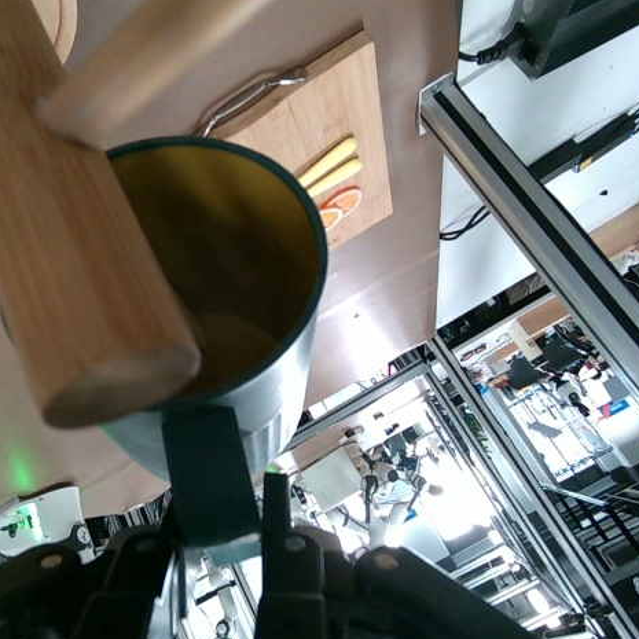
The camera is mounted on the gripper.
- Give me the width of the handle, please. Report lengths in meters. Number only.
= 0.018
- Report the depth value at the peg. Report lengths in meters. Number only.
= 0.072
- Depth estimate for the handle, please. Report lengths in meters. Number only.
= 0.124
